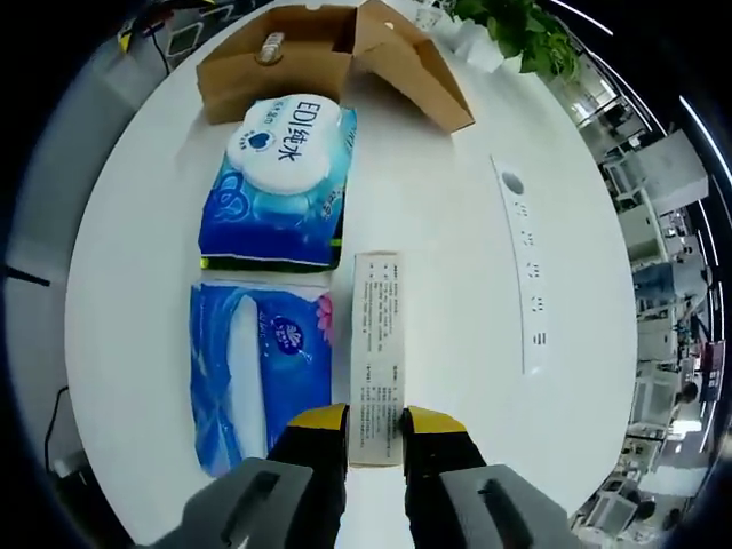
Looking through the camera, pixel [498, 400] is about 21.2 centimeters away.
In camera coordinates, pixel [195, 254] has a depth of 16.0 centimeters.
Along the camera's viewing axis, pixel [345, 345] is 18.3 centimeters out.
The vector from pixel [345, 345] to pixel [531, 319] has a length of 21.2 centimeters.
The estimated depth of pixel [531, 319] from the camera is 24.1 centimeters.
